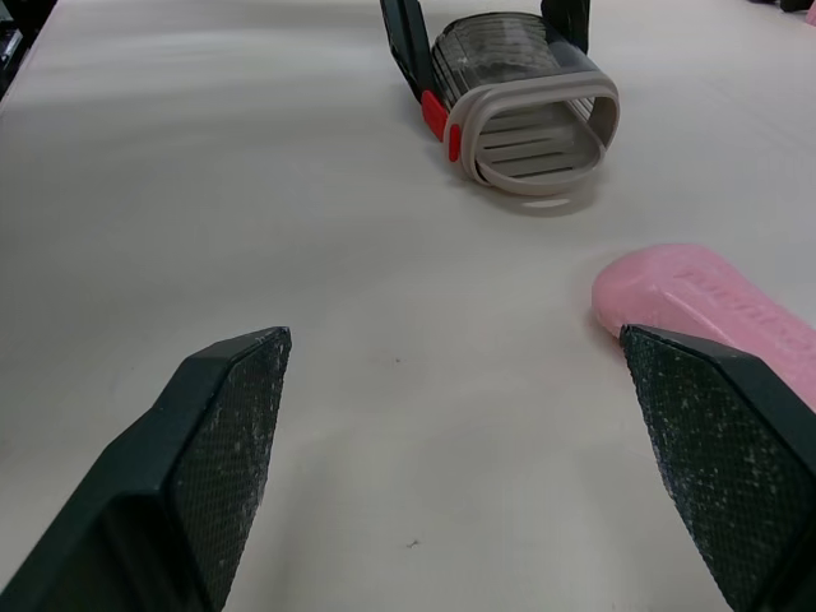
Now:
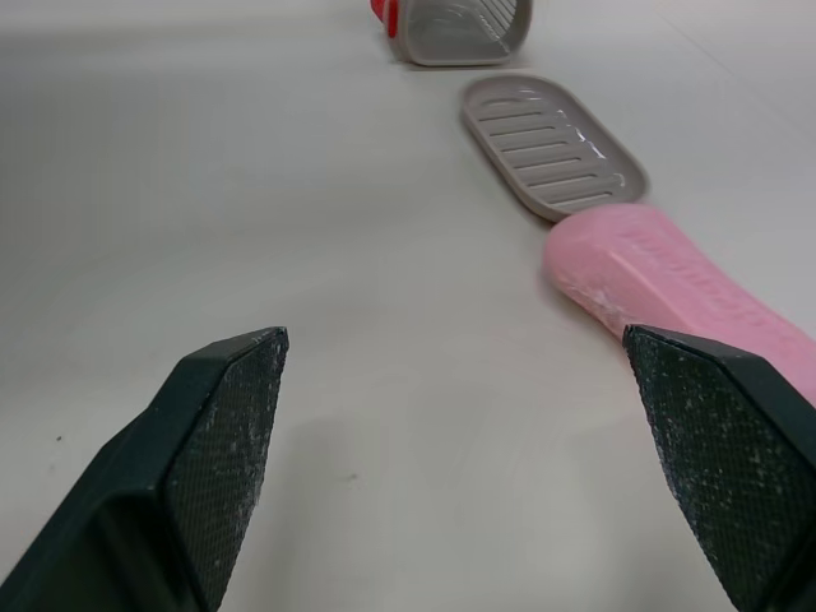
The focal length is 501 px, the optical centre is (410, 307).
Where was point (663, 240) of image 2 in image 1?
[720, 279]
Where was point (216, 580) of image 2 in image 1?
on the gripper
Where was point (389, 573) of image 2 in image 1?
out of view
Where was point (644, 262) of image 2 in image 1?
[703, 302]
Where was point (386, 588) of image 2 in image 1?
out of view
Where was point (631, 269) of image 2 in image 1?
[691, 310]
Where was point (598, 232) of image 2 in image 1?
[651, 273]
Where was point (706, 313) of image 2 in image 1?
[778, 354]
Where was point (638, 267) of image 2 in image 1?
[697, 307]
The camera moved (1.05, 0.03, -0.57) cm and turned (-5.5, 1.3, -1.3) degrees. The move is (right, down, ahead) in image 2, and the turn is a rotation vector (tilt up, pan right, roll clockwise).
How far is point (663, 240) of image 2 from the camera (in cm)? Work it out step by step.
Match in image 1: (720, 279)
Lens distortion: small
Without the rotation = (720, 279) rotated by (5.5, -1.3, 1.3) degrees = (708, 238)
Shift in x = 708 - 663 = 45 px
Pixels from centre = 708 - 410 = 298 px
Depth = (focal length × move right - pixels from centre × move ahead) / shift = (501 × 1.05 - 298 × (-0.57)) / 45 = (526.05 - (-169.86)) / 45 = 695.91 / 45 = 15.5 cm
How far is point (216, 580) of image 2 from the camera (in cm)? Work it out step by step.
Match in image 1: it moves with the camera, so can't triangulate
Depth ≈ 6.7 cm
